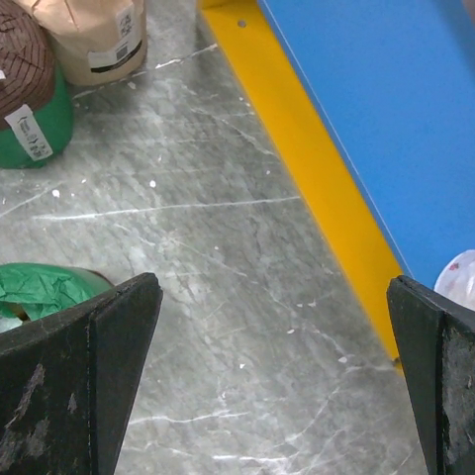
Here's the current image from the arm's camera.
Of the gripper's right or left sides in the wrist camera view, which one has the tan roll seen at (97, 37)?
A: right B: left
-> B: left
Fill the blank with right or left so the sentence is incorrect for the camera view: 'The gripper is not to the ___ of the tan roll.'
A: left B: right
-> B: right
